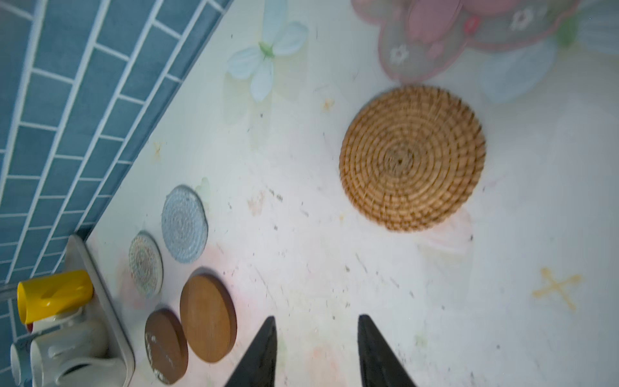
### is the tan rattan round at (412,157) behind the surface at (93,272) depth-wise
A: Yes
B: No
B

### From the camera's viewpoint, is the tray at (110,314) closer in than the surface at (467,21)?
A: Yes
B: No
B

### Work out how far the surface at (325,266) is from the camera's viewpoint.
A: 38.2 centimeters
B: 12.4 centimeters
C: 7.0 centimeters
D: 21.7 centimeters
D

